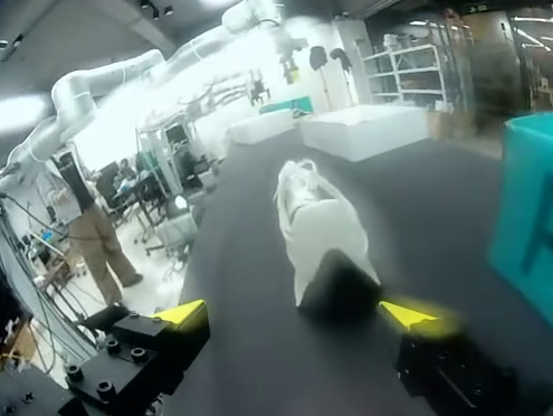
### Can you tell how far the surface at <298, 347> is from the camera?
19.6 centimetres

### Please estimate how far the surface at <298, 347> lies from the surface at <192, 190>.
254.3 centimetres

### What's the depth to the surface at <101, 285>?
153.4 centimetres

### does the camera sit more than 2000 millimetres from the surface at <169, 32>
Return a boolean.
True

